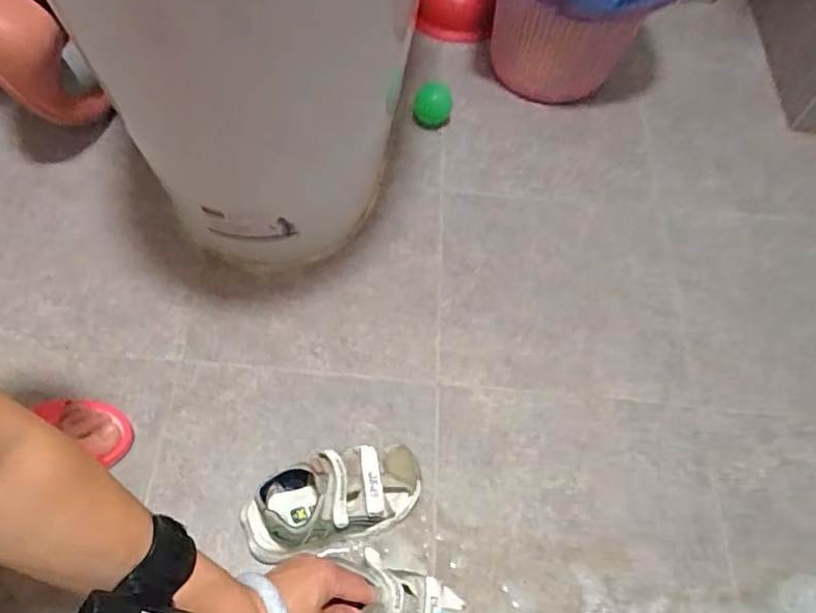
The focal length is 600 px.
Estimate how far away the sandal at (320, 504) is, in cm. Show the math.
Edges: (243, 527), (420, 469)
Actual span ≈ 18.6 cm
Apparent span = √((420 - 243)² + (527 - 469)²) = 186 px
Distance = focal length × actual span / apparent span = 600 × 18.6 / 186 = 60.0 cm
